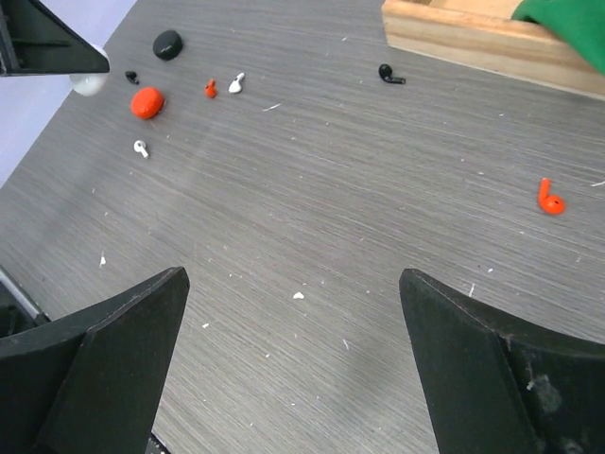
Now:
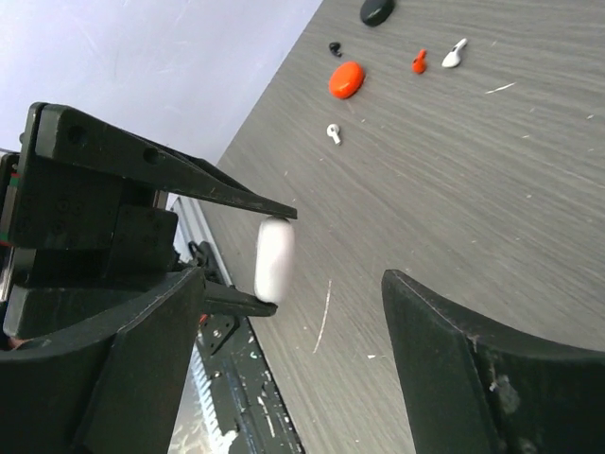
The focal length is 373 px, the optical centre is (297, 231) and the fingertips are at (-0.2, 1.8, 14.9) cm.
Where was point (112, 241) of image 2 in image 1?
out of view
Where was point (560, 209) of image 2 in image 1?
[320, 182]
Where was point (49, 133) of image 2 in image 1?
out of view
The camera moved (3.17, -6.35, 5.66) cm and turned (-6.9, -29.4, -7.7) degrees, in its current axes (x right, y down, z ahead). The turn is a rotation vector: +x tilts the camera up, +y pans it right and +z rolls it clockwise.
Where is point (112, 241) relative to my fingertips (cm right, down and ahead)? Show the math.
In image 1: out of view, so can't triangulate
Depth by eye ≈ 19.1 cm
Right of the camera = (x − centre x) × depth / focal length = (112 − 297) × 19.1 / 373 = -9.5 cm
Down from the camera = (y − centre y) × depth / focal length = (241 − 231) × 19.1 / 373 = 0.5 cm
From the fingertips = (right, down, depth) − fingertips = (-9.5, 0.5, 19.1) − (-0.2, 1.8, 14.9) = (-9.3, -1.3, 4.2) cm
If I closed now, would that point be between the fingertips? no
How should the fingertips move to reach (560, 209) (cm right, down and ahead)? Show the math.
In image 1: (320, 182)
Lens distortion: small
Without the rotation = (320, 182) rotated by (6.9, 29.4, 7.7) degrees = (554, 139)
Parallax in y = 139 − 209 = -70 px
Pixels from centre = 139 − 231 = -92 px
Depth = (focal length × move down − pixels from centre × move ahead) / parallax = (373 × (-6.35) − (-92) × 5.66) / (-70) = (-2368.55 − (-520.72)) / (-70) = -1847.83 / (-70) = 26.4 cm
Right of the camera ≈ 18.9 cm
Down from the camera ≈ -1.6 cm
From the fingertips = (right, down, depth) − fingertips = (18.9, -1.6, 26.4) − (-0.2, 1.8, 14.9) = (19.1, -3.4, 11.5) cm
If I closed now, would that point be between the fingertips? no
